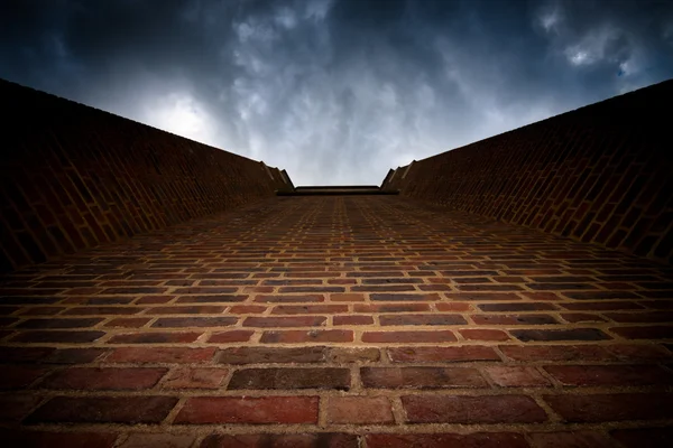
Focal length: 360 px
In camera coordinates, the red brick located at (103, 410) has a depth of 52 cm.
